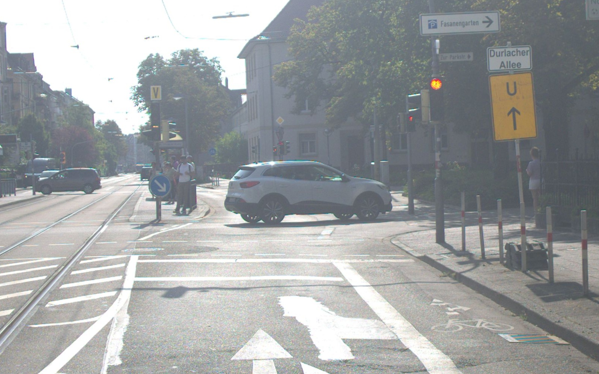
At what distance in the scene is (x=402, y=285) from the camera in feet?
54.8

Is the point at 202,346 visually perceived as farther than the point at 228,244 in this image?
No

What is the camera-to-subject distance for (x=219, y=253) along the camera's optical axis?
881 inches

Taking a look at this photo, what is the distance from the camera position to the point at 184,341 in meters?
11.4

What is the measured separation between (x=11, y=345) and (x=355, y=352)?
286 centimetres

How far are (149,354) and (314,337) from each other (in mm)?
1579

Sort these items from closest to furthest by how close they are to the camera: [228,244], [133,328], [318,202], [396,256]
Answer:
[133,328]
[396,256]
[228,244]
[318,202]

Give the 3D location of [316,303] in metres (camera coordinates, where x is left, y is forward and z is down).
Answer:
(-0.19, 14.50, 1.31)

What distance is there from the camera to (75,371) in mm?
9721

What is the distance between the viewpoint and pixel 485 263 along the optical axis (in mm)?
18492

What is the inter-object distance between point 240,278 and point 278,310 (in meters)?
3.78

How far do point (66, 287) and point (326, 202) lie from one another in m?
17.4

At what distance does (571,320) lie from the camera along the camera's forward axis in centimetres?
1227

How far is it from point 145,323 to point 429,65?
101 feet

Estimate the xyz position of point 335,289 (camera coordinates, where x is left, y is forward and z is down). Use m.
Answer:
(-0.45, 16.15, 1.27)

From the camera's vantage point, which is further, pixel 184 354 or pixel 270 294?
pixel 270 294

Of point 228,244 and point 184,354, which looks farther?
point 228,244

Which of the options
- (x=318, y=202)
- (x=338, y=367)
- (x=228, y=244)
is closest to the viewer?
(x=338, y=367)

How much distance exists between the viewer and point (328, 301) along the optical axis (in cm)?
1478

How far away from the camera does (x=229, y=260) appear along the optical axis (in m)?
20.5

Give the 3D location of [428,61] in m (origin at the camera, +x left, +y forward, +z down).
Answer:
(-4.30, 42.79, -4.14)

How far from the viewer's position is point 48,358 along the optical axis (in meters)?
10.3

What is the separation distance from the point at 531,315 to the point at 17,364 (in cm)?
576
